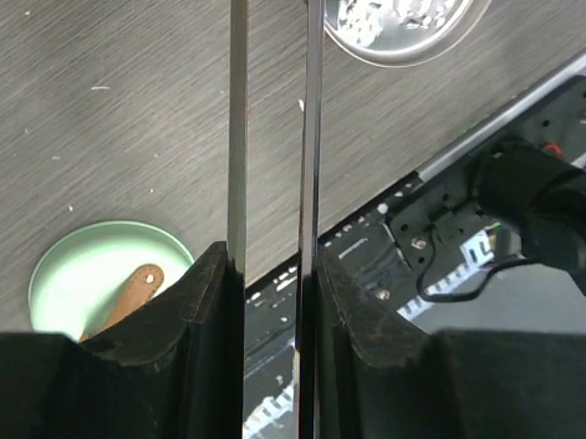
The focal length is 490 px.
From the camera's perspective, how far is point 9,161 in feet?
0.880

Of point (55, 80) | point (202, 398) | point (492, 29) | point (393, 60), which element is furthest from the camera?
point (492, 29)

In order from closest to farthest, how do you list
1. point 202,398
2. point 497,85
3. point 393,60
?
point 202,398 < point 393,60 < point 497,85

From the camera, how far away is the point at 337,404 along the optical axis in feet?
0.244

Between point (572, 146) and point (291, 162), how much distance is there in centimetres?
24.9

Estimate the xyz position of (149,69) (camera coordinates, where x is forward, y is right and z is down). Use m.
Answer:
(0.273, -0.082, -0.086)

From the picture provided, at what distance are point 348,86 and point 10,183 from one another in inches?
8.57

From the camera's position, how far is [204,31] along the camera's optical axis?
27.5 cm

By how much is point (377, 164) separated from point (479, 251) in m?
0.149

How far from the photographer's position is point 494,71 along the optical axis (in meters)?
0.360

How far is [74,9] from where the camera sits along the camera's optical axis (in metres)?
0.246

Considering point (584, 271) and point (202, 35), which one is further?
point (584, 271)

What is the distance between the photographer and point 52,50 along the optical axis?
0.251m

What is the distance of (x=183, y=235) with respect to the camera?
1.081 ft

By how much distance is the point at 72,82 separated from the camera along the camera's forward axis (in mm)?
262

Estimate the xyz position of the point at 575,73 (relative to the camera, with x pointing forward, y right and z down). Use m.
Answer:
(0.388, 0.224, -0.116)

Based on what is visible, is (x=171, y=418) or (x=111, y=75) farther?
(x=111, y=75)

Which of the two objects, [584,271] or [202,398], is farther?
[584,271]

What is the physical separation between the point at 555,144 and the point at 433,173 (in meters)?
0.109

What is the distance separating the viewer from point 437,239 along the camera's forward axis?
1.316ft

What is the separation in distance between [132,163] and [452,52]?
0.755ft

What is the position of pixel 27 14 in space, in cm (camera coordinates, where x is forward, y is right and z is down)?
(24.0, -13.6, -10.6)

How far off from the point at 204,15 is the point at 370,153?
0.495 feet
